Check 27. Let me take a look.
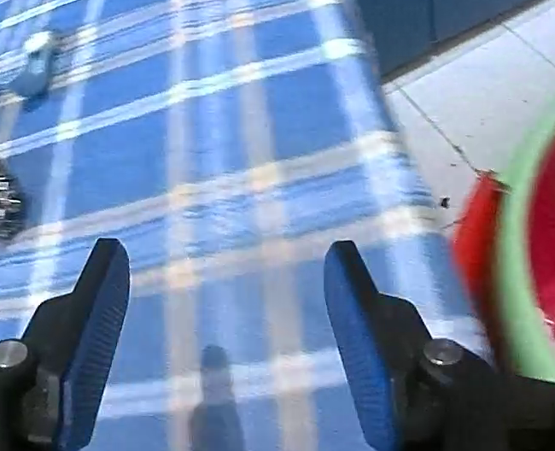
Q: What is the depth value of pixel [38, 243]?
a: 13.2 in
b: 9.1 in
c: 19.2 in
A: b
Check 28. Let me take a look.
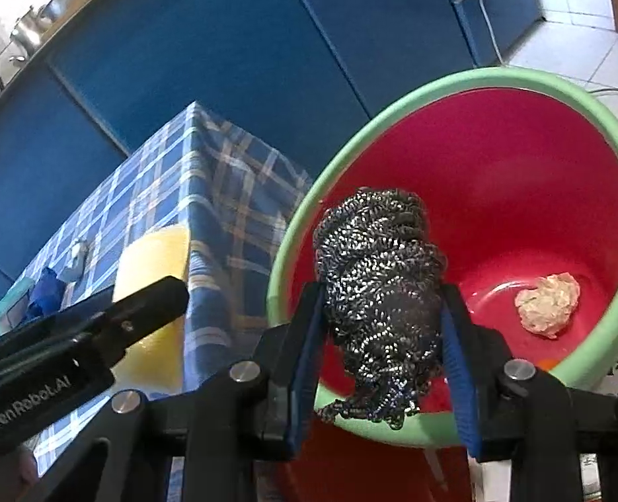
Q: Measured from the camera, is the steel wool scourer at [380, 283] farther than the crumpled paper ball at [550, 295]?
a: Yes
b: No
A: b
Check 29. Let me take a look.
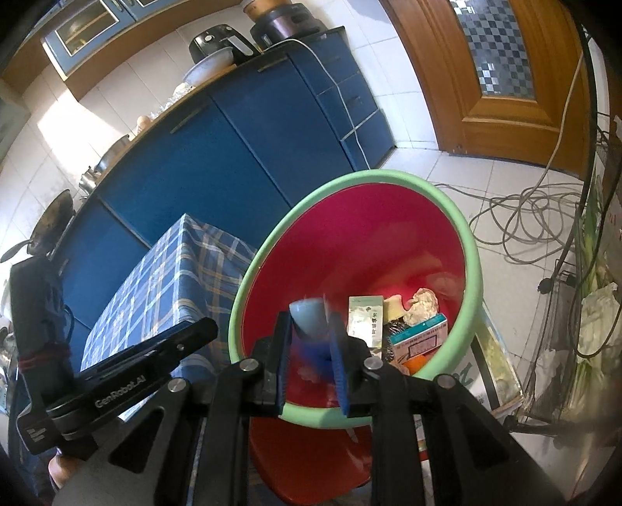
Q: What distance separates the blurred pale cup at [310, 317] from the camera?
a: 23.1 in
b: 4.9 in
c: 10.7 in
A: b
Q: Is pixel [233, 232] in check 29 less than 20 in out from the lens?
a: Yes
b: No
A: b
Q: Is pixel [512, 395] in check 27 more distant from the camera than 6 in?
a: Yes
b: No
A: b
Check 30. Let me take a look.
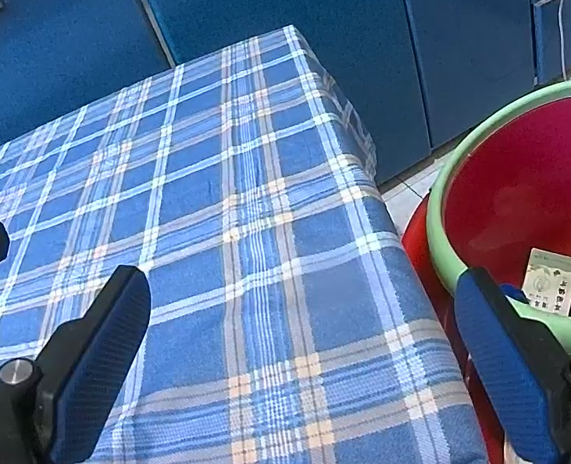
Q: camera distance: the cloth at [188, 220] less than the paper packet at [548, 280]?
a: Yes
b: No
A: a
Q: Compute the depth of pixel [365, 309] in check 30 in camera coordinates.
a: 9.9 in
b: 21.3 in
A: a
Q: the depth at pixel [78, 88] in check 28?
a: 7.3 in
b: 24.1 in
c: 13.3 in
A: b
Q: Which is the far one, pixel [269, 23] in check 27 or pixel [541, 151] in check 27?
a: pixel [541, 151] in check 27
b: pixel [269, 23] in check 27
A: b
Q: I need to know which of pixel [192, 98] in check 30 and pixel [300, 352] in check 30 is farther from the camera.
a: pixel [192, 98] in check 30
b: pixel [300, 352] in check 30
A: a
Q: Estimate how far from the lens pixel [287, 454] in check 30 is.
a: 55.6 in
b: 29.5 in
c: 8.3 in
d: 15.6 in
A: c
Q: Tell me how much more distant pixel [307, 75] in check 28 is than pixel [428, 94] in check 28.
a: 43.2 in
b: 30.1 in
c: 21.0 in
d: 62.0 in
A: c
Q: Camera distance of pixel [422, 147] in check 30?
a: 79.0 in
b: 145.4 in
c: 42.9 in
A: c
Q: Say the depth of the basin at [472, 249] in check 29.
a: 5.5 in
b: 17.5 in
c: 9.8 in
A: a
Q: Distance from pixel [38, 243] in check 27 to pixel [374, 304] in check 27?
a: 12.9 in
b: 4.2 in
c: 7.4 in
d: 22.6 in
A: c
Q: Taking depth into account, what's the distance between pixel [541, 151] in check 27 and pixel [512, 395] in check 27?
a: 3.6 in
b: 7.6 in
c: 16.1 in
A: b
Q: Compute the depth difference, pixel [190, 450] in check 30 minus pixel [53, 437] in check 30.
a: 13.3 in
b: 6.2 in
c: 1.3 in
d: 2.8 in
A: b
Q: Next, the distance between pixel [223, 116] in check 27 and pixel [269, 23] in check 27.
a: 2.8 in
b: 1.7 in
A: a
